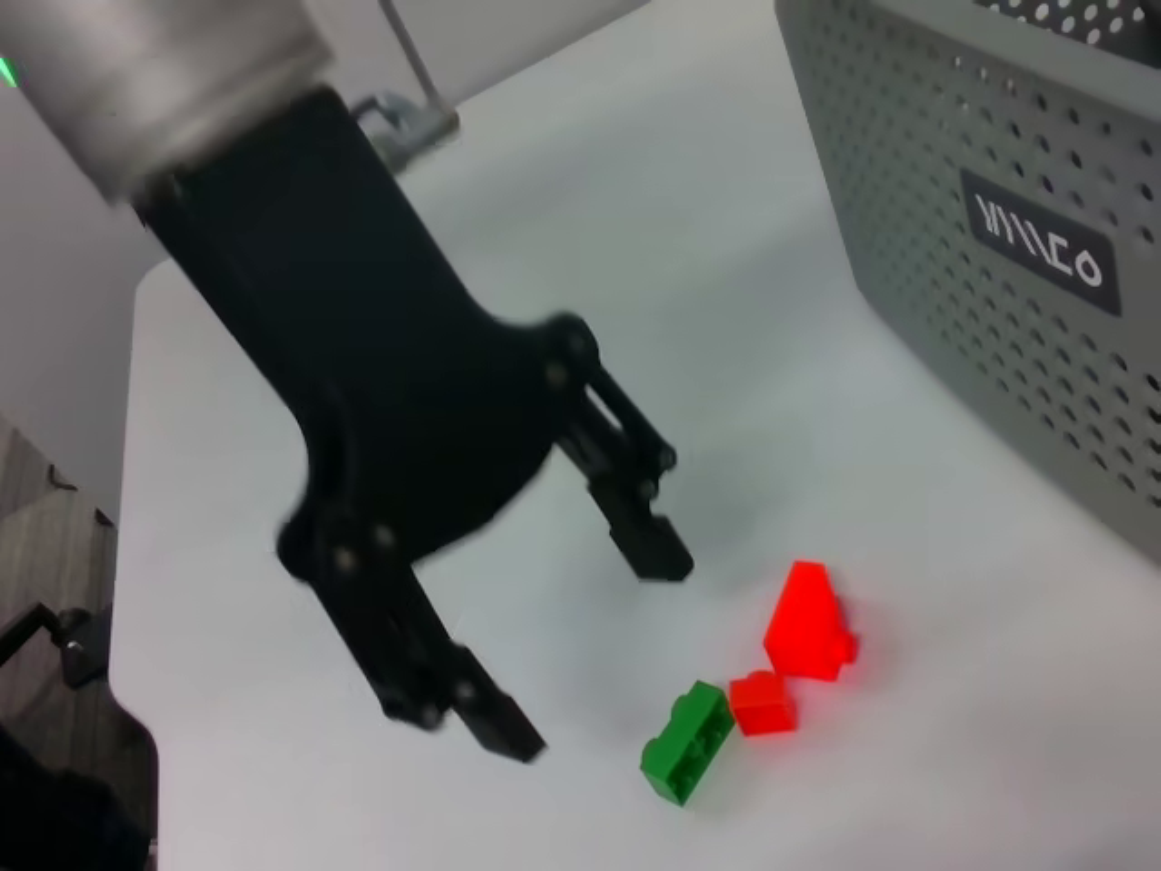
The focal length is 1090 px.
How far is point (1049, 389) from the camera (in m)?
0.290
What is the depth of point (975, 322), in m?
0.312
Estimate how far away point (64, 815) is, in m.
1.230
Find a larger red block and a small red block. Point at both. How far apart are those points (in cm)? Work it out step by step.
Larger red block: pixel (808, 623), depth ≈ 31.2 cm
Small red block: pixel (762, 701), depth ≈ 30.1 cm
Difference in the image plane ≈ 2.4 cm
Depth difference = 31.2 - 30.1 = 1.1 cm
Straight-line distance = √(difference in the image plane² + depth difference²) = √(2.4² + 1.1²) = 2.6 cm
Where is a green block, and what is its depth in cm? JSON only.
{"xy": [688, 741], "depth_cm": 30.1}
